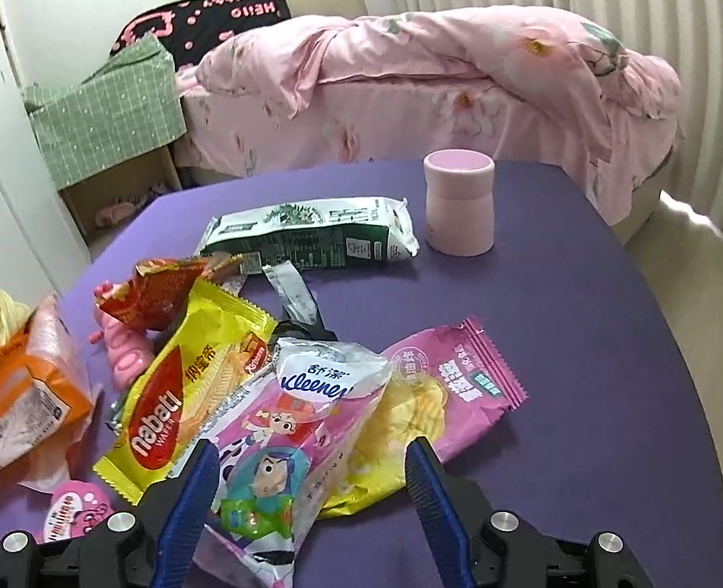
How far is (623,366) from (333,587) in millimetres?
193

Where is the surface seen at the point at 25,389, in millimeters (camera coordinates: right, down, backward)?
(-187, 47, -150)

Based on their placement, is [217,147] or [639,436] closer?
[639,436]

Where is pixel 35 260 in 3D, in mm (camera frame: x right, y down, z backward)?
(-708, -107, -624)

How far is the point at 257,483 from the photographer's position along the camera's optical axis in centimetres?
11.8

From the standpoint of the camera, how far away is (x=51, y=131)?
3.917ft

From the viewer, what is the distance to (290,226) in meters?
0.272

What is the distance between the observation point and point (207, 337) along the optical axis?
18.9 centimetres

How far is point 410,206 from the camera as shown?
0.345m

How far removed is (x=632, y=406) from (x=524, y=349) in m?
0.073

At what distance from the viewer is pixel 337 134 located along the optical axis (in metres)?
0.761

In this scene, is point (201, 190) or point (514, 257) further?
point (201, 190)

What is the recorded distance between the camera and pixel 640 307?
217 millimetres

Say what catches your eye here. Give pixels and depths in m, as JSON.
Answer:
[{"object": "pink cup", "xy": [457, 203], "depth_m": 0.253}, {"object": "tissue pack", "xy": [286, 468], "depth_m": 0.123}, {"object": "pink toy", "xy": [125, 356], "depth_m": 0.201}, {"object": "pink quilt", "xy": [436, 76], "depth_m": 0.526}]

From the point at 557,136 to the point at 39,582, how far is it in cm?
59.5

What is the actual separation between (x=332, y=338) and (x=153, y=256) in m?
0.258

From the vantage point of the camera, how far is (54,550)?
4.9 cm

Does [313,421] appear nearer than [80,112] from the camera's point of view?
Yes
